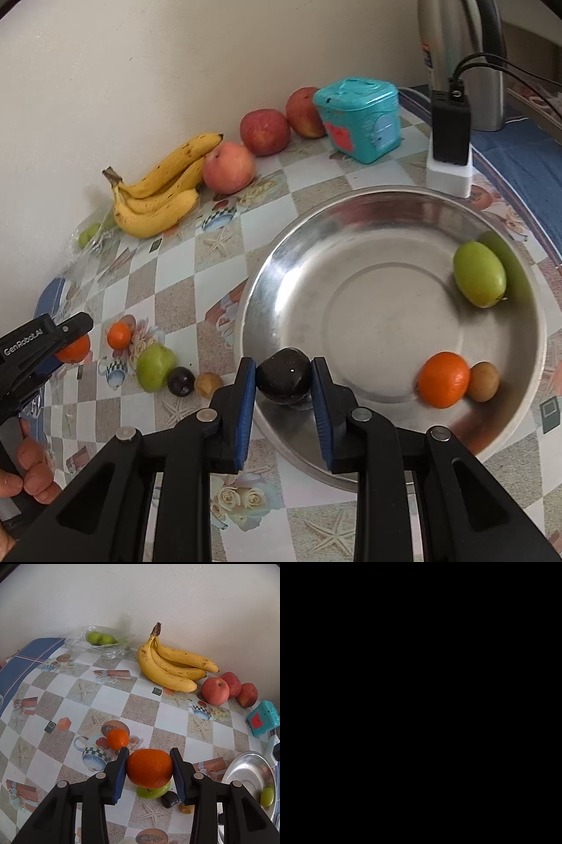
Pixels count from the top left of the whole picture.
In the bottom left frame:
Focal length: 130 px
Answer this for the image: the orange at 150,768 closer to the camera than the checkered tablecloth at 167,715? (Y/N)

Y.

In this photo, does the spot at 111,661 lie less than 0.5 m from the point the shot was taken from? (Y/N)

Y.

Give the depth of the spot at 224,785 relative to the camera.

6.1 cm.

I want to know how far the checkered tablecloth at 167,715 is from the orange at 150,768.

18.7 cm.

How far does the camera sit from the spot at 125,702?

27.2 cm.

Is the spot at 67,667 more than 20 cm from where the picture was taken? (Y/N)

Y.

